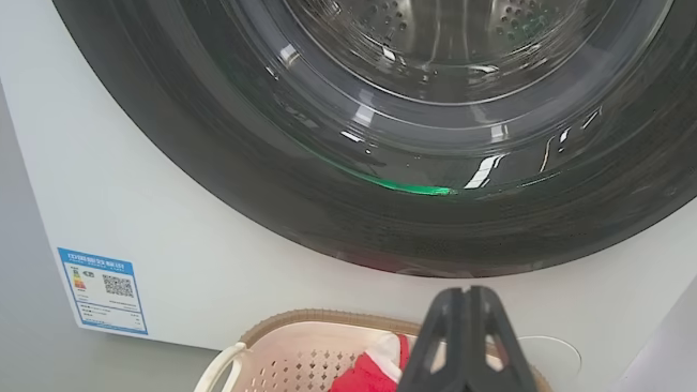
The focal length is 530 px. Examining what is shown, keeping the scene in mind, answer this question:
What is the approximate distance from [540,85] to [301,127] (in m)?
0.186

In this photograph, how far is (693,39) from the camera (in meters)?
0.309

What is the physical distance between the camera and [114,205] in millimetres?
516

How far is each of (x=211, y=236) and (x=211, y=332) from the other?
14.1 cm

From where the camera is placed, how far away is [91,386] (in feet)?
1.975

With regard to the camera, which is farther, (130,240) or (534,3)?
(130,240)

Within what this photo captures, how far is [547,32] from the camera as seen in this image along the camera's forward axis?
37.9 cm

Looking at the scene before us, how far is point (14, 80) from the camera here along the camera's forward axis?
1.518 feet

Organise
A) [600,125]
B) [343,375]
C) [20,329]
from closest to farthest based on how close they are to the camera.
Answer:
[600,125] → [343,375] → [20,329]

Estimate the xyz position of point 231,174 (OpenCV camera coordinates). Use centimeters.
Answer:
(-8.5, -1.5, 42.5)

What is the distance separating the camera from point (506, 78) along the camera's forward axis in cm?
40.6

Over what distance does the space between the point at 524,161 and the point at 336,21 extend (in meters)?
0.179

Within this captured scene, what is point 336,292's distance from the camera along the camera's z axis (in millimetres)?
527

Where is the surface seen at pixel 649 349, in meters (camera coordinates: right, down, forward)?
(0.459, 0.235, 0.705)

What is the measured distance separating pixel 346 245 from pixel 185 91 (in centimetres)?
16.1

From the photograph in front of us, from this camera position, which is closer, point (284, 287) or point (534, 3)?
point (534, 3)

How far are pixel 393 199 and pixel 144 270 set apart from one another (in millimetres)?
285

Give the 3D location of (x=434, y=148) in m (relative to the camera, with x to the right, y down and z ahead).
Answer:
(0.071, -0.039, 0.430)

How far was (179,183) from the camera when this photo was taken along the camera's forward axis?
48.7 centimetres

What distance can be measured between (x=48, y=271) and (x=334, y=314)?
41.7 cm

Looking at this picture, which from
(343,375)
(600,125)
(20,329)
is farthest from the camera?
(20,329)

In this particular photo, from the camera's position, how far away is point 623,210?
36.7cm
